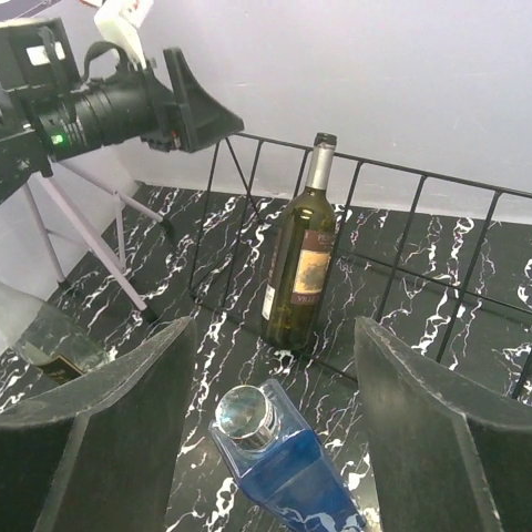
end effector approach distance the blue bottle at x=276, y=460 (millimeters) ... 6
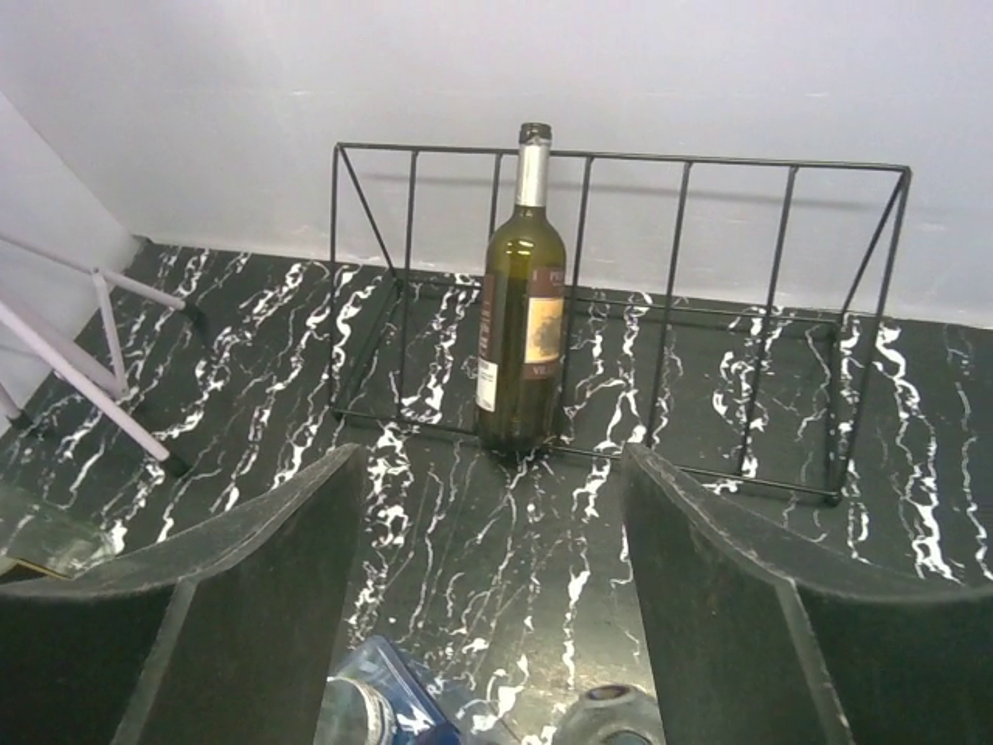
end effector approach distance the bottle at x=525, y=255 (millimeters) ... 344
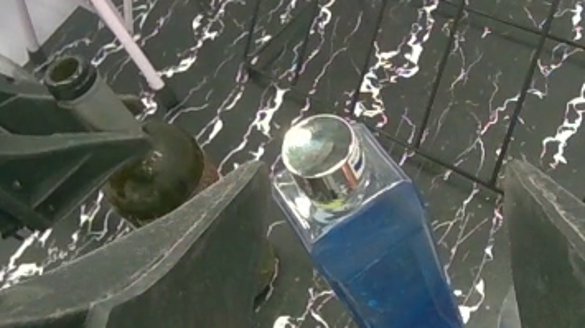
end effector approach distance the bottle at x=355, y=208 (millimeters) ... 70
